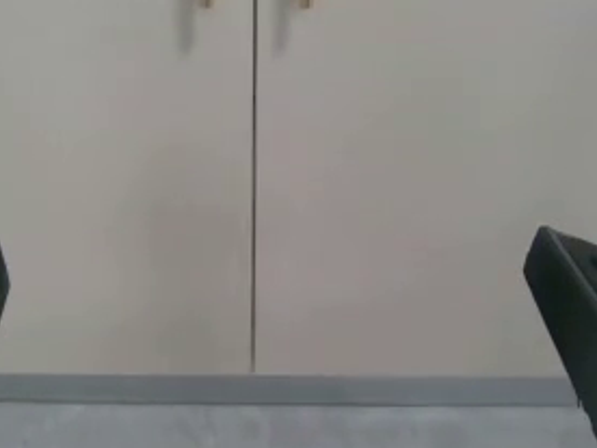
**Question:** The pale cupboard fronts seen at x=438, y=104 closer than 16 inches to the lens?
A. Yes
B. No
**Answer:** B.

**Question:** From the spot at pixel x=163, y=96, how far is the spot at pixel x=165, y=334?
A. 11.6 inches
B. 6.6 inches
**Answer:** A.

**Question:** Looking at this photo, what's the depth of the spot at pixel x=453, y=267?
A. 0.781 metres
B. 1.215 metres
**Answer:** A.

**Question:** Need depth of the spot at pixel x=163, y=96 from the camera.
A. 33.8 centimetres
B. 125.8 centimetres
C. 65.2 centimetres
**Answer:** C.

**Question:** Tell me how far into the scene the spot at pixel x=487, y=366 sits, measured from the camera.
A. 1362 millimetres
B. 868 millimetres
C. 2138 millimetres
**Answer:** B.

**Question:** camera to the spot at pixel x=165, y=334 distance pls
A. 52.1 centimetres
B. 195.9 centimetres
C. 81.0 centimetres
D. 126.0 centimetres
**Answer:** C.

